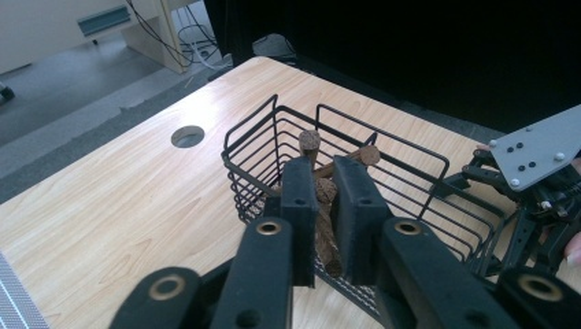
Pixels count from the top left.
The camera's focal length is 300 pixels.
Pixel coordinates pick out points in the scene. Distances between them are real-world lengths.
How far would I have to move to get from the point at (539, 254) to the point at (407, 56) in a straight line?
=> 1.05 m
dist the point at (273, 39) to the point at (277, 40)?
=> 0.03 m
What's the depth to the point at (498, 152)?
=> 0.26 m
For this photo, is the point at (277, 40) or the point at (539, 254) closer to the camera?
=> The point at (539, 254)
